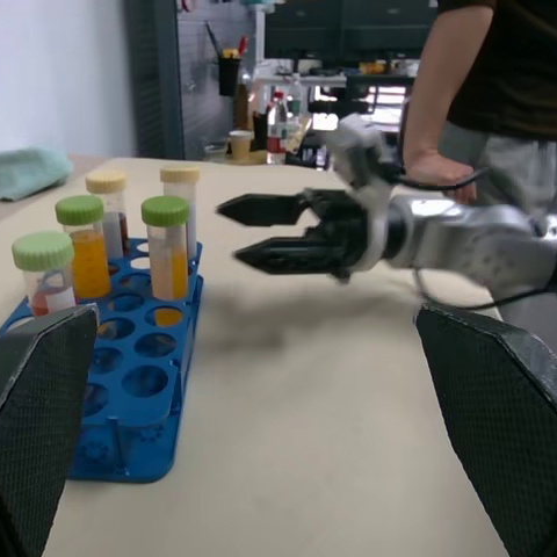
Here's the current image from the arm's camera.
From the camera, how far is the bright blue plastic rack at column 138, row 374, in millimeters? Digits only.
277
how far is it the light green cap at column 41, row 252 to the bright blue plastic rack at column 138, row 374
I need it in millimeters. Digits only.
91
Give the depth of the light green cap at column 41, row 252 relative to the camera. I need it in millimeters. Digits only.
258
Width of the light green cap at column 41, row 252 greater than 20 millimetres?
yep
